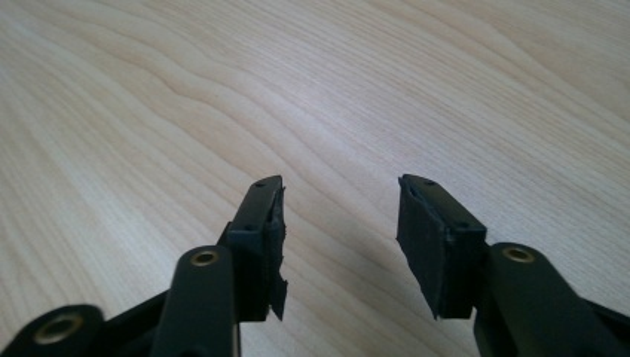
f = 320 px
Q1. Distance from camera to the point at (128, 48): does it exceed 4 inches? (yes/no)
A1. yes

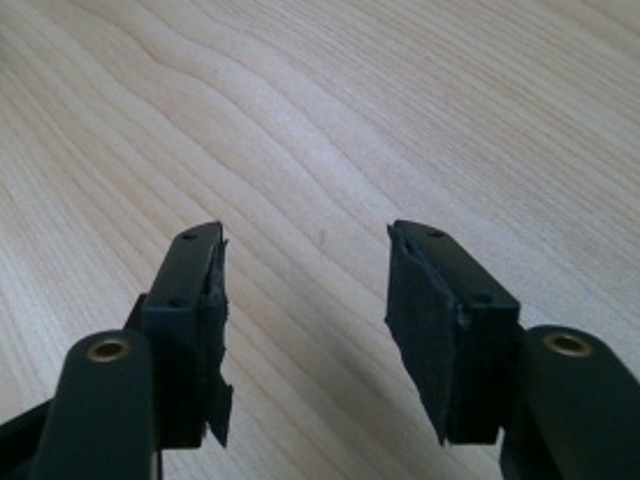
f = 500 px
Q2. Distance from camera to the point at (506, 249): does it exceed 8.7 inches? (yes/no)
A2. no

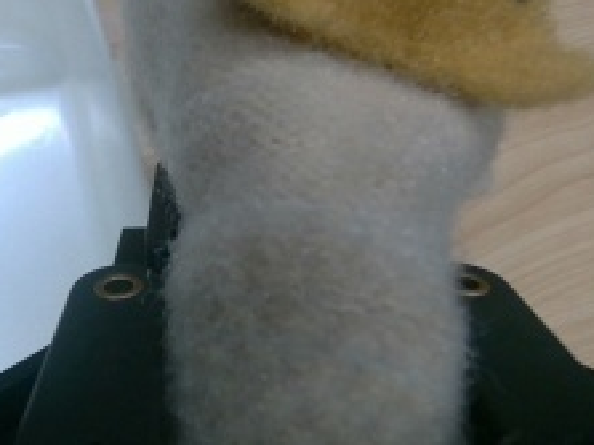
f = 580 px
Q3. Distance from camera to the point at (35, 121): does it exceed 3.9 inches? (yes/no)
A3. yes

